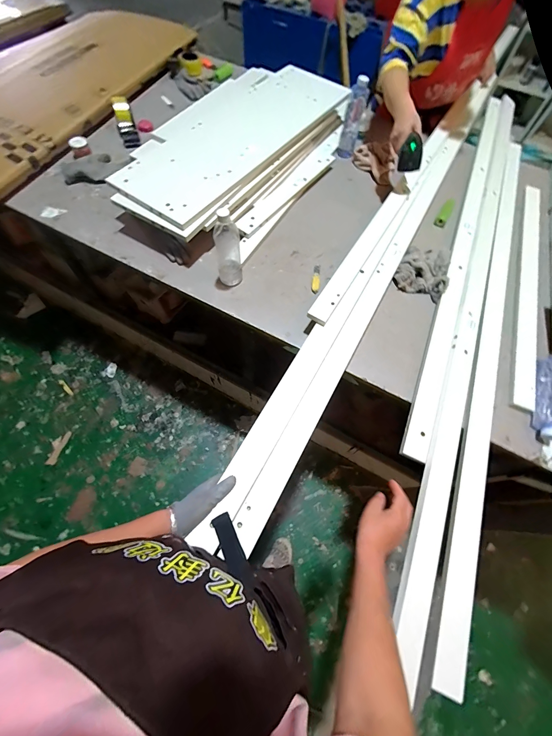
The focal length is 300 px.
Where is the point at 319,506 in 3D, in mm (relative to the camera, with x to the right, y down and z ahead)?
(190, 603, 1288)

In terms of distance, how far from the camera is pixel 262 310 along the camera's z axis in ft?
2.625

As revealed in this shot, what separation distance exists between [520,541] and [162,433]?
159.1 centimetres

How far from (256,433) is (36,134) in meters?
1.236

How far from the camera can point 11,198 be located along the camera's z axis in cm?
93.8

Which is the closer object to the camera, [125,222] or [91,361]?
[125,222]

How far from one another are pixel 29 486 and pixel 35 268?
1108 millimetres

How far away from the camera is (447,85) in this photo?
102.6 centimetres

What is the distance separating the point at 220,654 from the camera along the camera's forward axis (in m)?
0.203

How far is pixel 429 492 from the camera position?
0.603 meters

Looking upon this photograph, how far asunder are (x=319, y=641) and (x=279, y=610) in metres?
0.907

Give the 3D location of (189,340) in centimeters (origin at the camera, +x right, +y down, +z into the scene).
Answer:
(-37.5, -11.9, 128.1)

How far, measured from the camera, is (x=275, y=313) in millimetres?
800

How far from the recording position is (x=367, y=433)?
1193mm

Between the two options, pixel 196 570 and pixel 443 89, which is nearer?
pixel 196 570

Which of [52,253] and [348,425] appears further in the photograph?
[52,253]

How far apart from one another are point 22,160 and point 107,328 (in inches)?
34.31

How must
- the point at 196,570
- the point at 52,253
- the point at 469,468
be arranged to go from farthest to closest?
the point at 52,253 → the point at 469,468 → the point at 196,570

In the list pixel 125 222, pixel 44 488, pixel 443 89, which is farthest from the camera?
pixel 44 488

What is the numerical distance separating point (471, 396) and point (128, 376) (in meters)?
1.473

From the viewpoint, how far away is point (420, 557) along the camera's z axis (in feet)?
1.801

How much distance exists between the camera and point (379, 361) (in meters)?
0.744

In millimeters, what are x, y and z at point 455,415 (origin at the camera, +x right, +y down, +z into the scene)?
(419, 111, 690)
